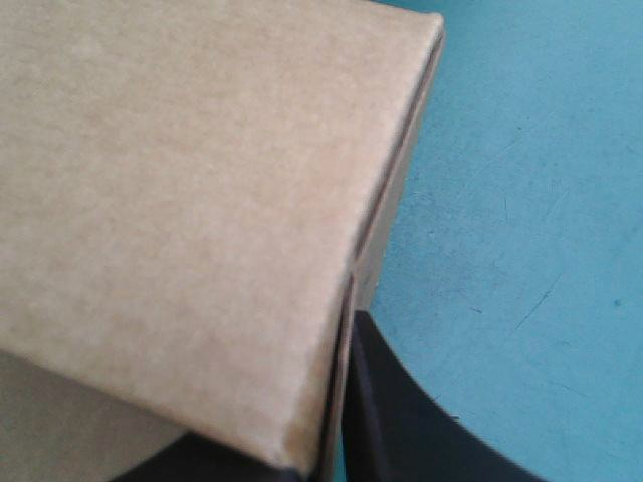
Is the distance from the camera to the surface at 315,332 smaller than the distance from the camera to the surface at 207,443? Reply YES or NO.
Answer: NO
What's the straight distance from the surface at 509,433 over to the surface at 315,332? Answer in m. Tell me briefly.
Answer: Straight line: 0.196 m.
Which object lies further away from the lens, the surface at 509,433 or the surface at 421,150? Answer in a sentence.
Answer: The surface at 421,150, it's more distant.
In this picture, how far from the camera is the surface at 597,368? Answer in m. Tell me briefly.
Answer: 0.257 m or so.
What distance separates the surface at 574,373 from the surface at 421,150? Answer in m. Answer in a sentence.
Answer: I'd say 0.148 m.
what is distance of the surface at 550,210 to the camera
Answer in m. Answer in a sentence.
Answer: It's 0.291 m away.
